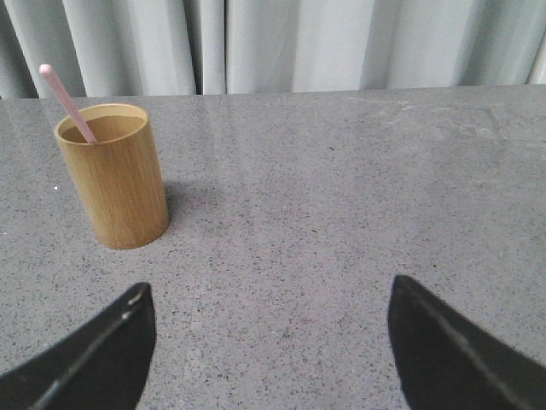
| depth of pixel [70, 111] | 32.1 cm |
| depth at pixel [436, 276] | 40.8 cm |
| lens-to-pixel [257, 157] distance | 57.9 cm |
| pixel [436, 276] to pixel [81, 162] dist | 34.4 cm |
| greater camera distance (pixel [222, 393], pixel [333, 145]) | pixel [333, 145] |
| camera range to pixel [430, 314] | 9.1 cm |
